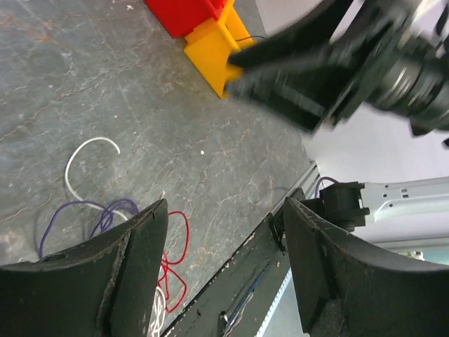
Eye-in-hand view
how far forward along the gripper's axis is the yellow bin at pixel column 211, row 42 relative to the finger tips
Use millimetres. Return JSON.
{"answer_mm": 293}
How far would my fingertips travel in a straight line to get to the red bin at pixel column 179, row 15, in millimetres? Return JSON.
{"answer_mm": 312}
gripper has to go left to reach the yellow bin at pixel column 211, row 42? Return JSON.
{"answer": true}
